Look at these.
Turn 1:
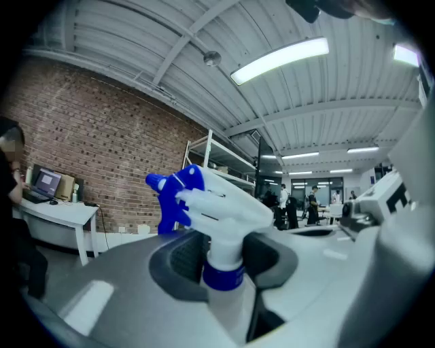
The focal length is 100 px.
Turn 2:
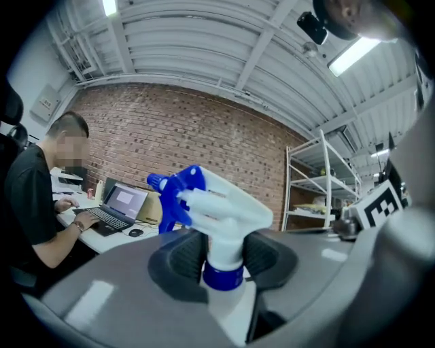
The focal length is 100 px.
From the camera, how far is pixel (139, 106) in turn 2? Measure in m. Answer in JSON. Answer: {"value_m": 1.01}
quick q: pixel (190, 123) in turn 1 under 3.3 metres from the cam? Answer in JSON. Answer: {"value": true}
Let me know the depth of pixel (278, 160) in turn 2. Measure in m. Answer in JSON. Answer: {"value_m": 1.36}
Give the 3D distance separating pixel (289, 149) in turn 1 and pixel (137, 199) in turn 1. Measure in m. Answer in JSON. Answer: {"value_m": 4.43}
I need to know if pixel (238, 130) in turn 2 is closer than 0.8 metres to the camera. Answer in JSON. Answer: {"value": false}
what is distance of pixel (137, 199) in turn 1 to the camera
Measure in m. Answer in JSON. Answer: {"value_m": 1.16}
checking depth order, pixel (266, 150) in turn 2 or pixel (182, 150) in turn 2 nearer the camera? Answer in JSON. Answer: {"value": "pixel (182, 150) in turn 2"}
